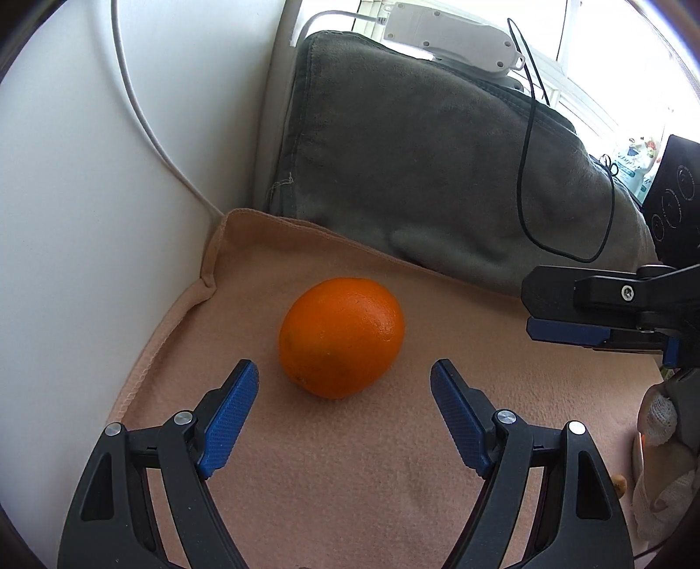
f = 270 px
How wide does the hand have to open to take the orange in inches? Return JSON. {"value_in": 2.9}
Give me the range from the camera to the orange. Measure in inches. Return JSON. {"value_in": 5.0}
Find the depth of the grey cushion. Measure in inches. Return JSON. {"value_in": 8.1}
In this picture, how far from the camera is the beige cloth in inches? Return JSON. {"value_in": 4.4}
